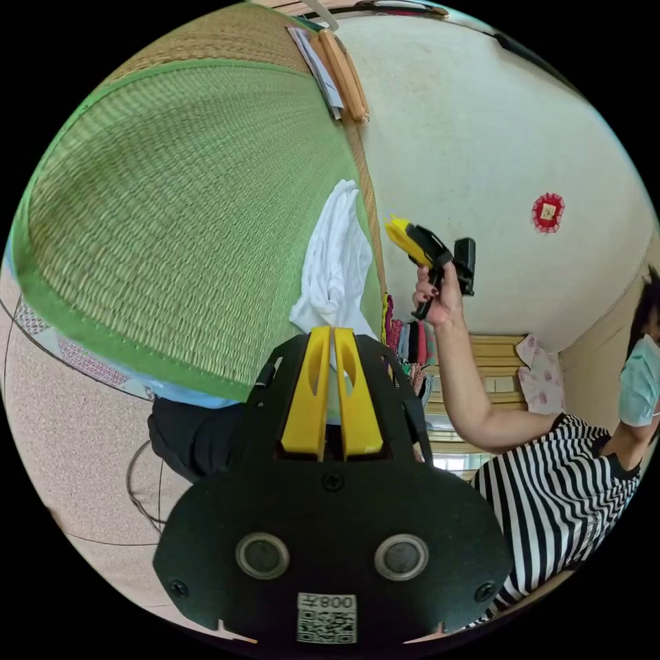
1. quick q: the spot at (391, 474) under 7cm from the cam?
Yes.
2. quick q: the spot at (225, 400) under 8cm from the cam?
No.
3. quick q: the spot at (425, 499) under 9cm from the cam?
Yes.
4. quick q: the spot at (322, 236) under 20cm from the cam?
No.
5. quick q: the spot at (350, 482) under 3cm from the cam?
No.
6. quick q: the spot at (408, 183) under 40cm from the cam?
No.
